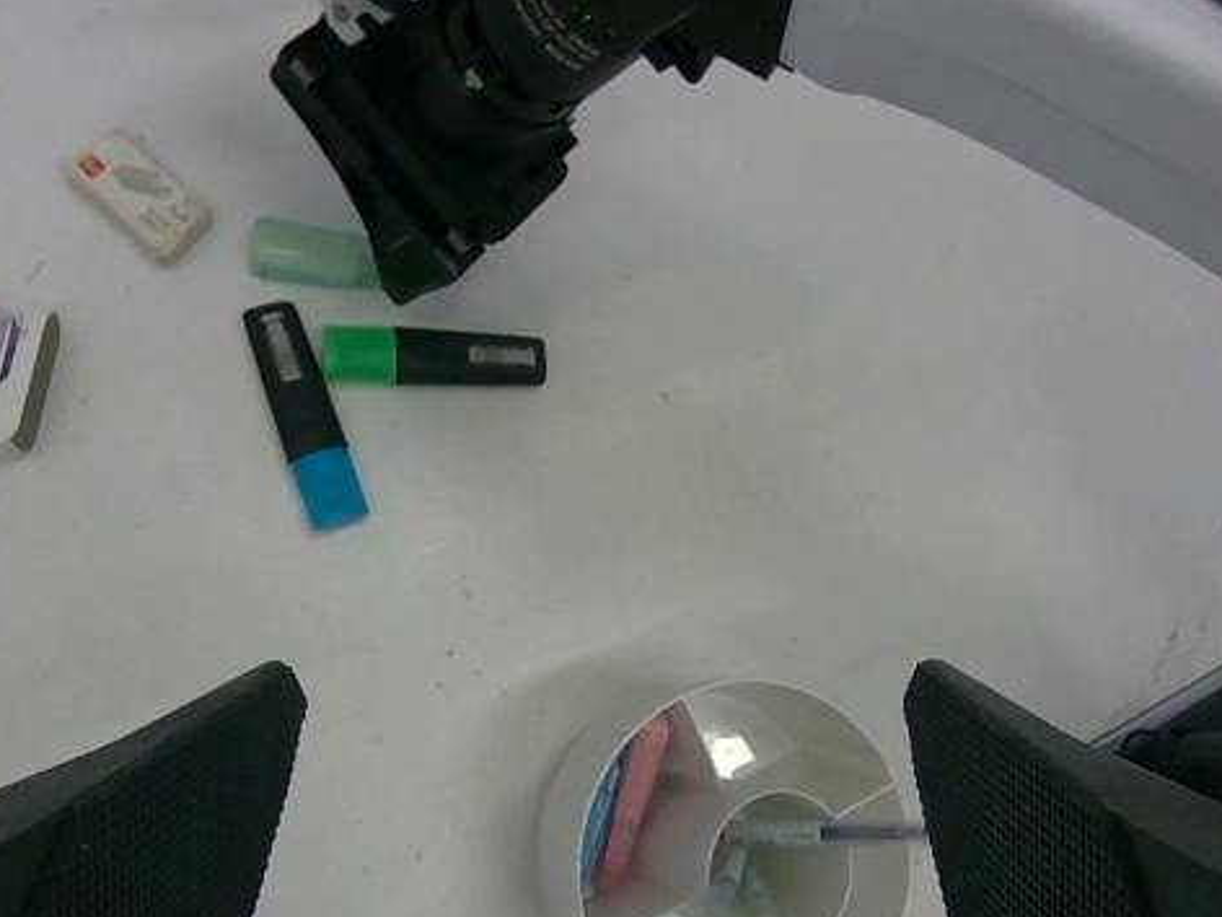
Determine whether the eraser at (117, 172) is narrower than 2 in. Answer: Yes
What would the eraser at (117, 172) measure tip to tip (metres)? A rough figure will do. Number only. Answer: 0.06
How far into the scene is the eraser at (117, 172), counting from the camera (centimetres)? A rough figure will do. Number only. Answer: 44
